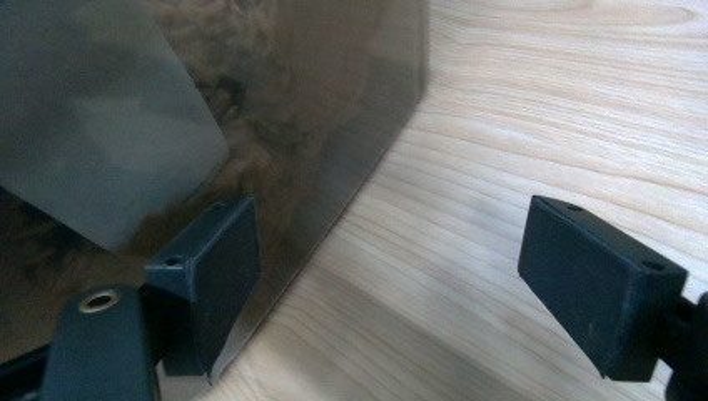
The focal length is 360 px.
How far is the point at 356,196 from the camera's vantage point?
164mm

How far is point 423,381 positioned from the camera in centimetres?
11.9

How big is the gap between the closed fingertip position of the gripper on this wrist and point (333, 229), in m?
0.049

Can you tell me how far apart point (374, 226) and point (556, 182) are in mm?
74

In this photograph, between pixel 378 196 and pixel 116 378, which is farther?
pixel 378 196

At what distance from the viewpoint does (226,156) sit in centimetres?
9.0

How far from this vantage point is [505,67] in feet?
0.591

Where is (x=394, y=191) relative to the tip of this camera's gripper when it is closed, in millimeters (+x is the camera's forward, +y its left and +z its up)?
(47, -9, 10)

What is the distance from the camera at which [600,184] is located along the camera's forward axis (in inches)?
5.38

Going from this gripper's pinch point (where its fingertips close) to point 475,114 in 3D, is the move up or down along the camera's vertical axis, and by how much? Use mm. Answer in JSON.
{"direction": "up", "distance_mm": 47}

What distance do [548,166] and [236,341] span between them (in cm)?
13.9

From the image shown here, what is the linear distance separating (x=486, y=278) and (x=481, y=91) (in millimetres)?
95

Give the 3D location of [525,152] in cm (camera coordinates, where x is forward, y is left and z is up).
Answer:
(15.2, -7.2, 2.0)

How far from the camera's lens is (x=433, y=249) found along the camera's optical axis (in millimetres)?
141

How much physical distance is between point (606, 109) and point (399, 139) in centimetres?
8.8

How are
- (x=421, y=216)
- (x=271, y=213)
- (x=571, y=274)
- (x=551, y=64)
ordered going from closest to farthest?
(x=571, y=274)
(x=271, y=213)
(x=421, y=216)
(x=551, y=64)

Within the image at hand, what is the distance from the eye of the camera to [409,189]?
0.158m

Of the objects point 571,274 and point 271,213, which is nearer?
point 571,274

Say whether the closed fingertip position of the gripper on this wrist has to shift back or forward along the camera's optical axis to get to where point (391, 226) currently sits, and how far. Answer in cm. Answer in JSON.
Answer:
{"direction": "forward", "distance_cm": 3.9}

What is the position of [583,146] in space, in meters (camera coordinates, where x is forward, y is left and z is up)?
(0.147, -0.094, 0.022)

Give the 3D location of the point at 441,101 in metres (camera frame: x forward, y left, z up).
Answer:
(0.180, -0.044, 0.049)

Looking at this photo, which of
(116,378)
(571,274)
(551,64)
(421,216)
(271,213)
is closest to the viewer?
(116,378)

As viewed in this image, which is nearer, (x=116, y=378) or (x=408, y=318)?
(x=116, y=378)

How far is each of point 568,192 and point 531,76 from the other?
2.62 inches

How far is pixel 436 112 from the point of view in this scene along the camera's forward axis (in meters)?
0.177

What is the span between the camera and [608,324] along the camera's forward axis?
6.8cm
